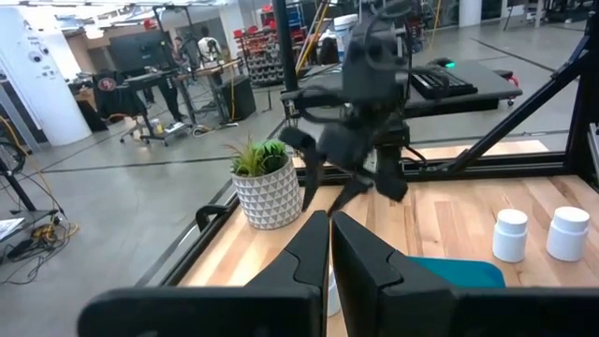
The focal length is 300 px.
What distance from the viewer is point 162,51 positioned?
3.593 metres

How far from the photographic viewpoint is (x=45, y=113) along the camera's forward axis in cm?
401.5

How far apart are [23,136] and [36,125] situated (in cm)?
19.6

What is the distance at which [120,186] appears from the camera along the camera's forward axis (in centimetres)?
306.4

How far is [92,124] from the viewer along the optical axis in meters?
4.474

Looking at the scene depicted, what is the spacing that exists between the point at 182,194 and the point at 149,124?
63.41 inches

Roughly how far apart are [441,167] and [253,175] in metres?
0.421

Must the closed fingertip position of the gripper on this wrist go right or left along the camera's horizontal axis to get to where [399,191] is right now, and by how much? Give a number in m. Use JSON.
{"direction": "right", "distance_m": 0.112}

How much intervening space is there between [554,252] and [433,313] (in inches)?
20.98

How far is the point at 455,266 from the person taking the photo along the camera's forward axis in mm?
462

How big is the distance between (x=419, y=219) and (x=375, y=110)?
0.322m

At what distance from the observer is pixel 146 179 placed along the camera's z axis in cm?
311.7

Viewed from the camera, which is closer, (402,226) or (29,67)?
(402,226)

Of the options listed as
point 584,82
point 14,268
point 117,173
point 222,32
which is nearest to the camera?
point 584,82

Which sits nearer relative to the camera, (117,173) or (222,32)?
(117,173)

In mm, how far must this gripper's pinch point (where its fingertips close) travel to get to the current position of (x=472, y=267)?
447

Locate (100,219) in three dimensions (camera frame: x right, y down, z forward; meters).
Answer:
(-1.671, 0.403, 2.493)

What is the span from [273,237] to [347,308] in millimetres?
548

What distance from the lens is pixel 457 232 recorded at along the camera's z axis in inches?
21.01

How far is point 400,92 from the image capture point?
1.092ft

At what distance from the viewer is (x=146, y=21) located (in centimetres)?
413.1

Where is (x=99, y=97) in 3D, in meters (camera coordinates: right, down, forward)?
(-2.437, -0.882, 3.617)

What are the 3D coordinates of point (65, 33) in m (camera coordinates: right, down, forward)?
(-3.202, -1.863, 4.052)

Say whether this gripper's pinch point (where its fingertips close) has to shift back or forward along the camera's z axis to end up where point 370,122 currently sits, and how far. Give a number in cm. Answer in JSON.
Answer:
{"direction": "forward", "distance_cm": 24.5}

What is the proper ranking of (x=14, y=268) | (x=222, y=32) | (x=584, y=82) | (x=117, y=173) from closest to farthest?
(x=584, y=82)
(x=14, y=268)
(x=117, y=173)
(x=222, y=32)

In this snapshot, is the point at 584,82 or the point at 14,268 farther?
the point at 14,268

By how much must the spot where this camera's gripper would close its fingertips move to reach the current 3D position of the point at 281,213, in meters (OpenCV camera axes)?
(-0.053, 0.069, 0.517)
